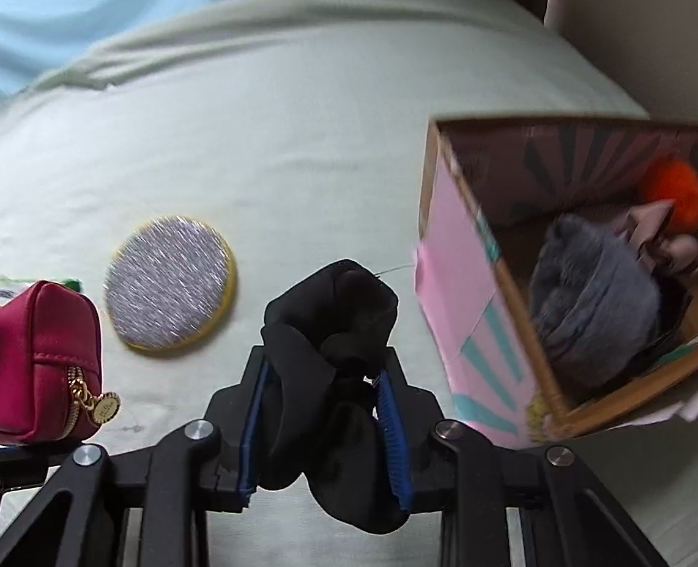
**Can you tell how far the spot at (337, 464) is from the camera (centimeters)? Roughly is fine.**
Around 9 centimeters.

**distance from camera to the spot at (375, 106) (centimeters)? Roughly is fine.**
Around 32 centimeters.

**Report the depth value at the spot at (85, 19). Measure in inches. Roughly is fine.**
Around 21 inches.

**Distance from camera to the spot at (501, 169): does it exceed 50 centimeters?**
No.

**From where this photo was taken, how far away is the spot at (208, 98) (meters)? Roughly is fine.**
Around 0.34 meters.

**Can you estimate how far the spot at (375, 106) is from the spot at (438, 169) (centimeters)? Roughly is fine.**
Around 19 centimeters.

